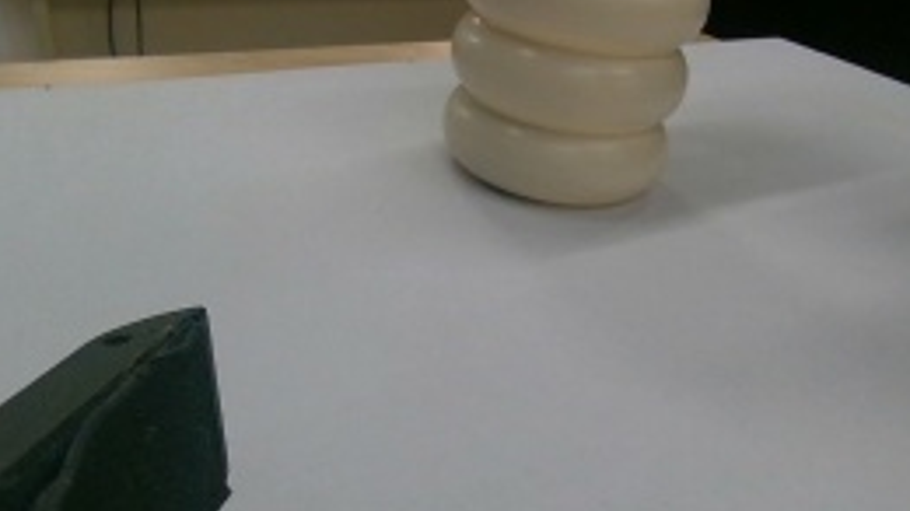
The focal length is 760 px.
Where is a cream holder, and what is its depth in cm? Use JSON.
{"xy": [579, 22], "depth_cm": 28.4}
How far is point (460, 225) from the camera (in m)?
0.301
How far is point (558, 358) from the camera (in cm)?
23.8
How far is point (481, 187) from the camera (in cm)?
33.2
